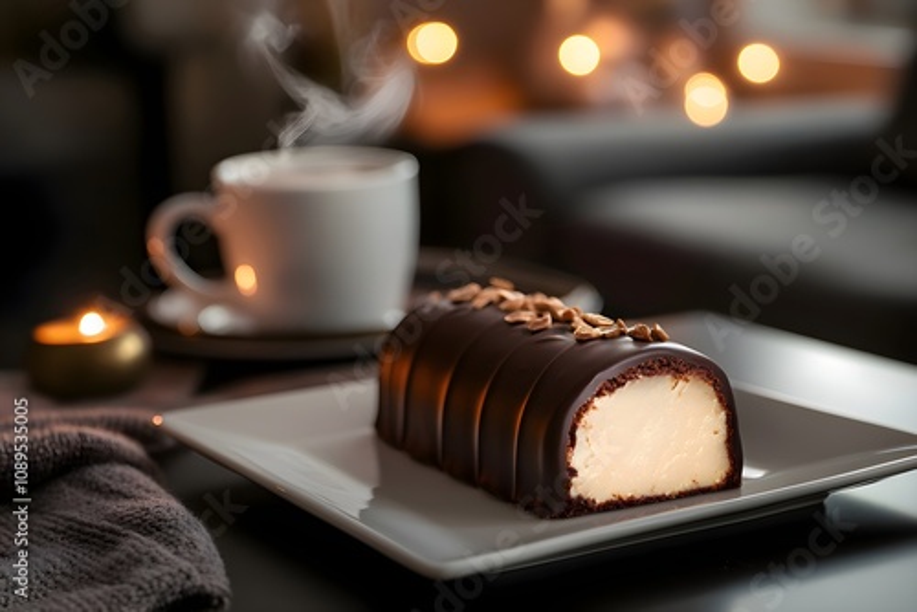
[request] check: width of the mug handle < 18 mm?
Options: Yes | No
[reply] No
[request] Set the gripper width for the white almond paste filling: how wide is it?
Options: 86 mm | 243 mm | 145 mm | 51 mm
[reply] 51 mm
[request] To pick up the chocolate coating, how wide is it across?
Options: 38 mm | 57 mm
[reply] 57 mm
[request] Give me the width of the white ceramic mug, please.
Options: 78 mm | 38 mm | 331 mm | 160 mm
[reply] 78 mm
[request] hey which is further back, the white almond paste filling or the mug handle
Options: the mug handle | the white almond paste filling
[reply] the mug handle
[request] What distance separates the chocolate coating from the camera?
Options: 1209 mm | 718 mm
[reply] 718 mm
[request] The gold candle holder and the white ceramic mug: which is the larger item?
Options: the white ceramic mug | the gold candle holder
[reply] the white ceramic mug
